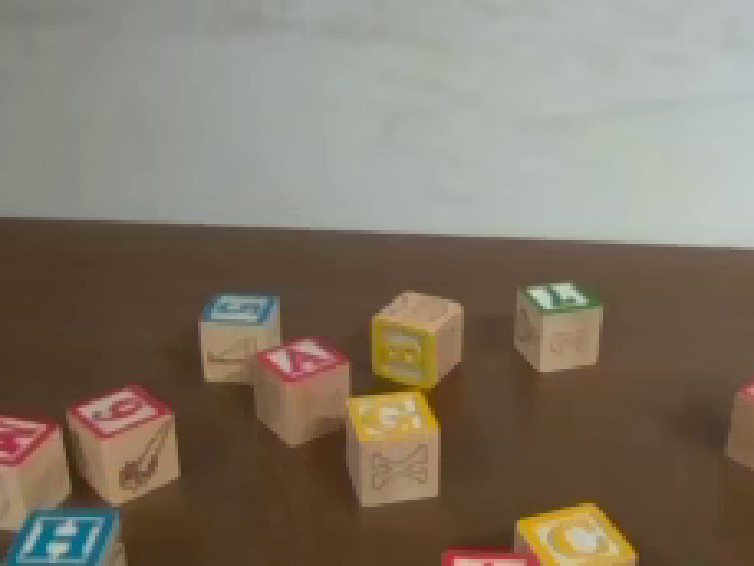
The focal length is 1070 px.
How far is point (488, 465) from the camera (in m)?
0.430
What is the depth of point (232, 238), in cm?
62.8
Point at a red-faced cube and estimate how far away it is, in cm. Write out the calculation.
Pixel: (126, 442)
Edges: (108, 397), (145, 492)
Size in pixels = √((145 − 108)² + (492 − 397)²) = 102 px
True size ≈ 3.9 cm
Depth = focal length × true size / size in pixels = 1070 × 3.9 / 102 = 40.9 cm
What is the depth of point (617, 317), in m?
0.542
